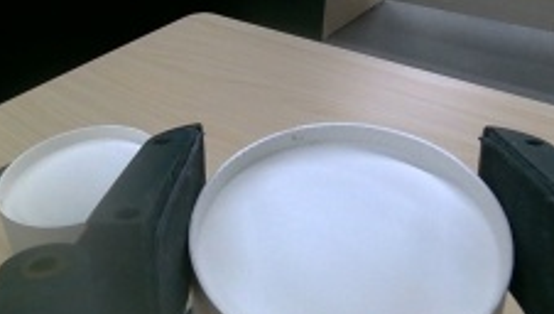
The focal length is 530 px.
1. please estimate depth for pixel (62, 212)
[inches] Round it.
6 in.
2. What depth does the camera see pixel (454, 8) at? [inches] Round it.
60 in.
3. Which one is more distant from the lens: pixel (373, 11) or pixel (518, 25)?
Pixel (373, 11).
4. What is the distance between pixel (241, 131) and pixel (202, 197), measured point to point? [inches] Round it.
14 in.
